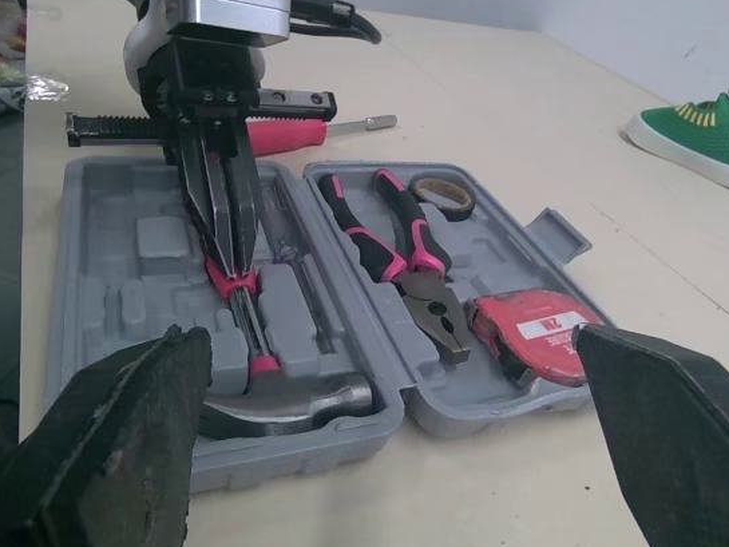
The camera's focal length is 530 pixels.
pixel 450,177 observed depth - 36.4 cm
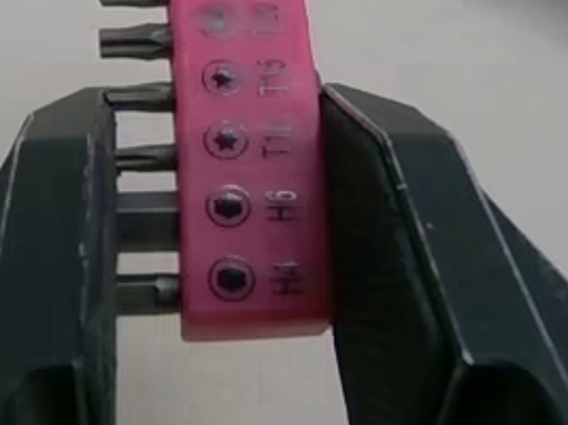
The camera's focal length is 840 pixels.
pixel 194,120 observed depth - 9.0 cm
